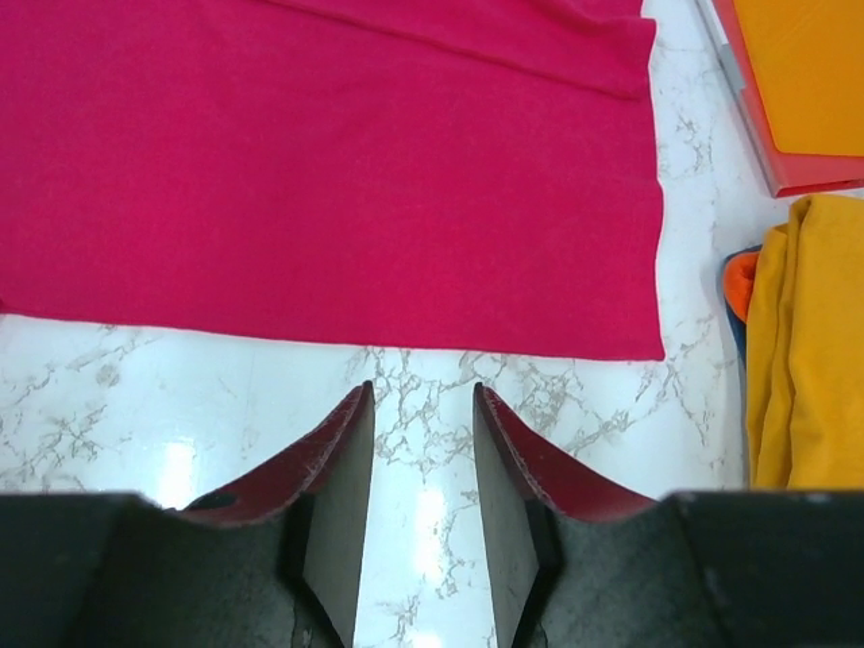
Checking alignment with the red cloth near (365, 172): does the arm go left or right? left
Determine if the end effector, advanced 0.4 metres along its pointing direction, would still be short of the red cloth. nope
